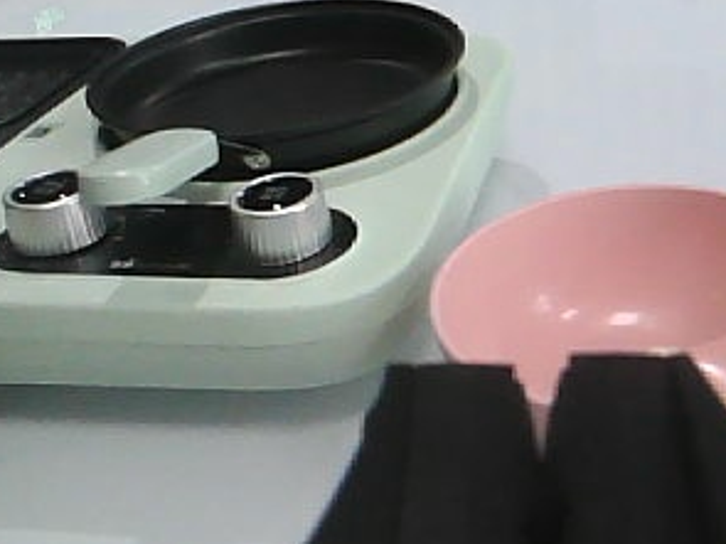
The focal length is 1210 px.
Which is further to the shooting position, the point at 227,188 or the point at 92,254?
the point at 227,188

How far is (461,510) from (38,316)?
0.35m

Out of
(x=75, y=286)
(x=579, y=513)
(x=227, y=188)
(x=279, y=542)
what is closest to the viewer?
(x=579, y=513)

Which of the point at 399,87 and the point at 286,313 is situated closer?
the point at 286,313

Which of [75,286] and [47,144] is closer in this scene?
[75,286]

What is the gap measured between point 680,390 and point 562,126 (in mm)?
531

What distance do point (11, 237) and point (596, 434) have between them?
0.38 metres

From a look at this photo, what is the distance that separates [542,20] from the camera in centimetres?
77.2

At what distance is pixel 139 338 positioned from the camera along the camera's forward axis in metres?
0.42

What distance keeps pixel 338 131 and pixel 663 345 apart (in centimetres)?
14.9

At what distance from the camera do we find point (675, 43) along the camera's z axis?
70.8cm

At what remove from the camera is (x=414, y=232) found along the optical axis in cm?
42.5

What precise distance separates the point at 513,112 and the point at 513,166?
67 millimetres

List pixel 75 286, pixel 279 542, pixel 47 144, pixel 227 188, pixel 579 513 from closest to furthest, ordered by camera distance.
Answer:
pixel 579 513 < pixel 279 542 < pixel 75 286 < pixel 227 188 < pixel 47 144

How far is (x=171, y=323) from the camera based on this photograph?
409 millimetres

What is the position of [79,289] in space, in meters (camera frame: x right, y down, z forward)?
(-0.093, 0.005, 0.422)

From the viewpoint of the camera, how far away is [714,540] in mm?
85

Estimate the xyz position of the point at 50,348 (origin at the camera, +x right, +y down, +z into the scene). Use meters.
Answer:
(-0.103, 0.024, 0.429)

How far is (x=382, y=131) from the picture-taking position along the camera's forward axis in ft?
1.58

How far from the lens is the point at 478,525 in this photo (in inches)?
3.56

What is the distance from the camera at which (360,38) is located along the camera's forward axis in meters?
0.59

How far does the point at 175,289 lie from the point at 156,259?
0.82 inches

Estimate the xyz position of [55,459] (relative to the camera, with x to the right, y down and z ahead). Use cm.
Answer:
(-10.4, 6.2, 44.5)
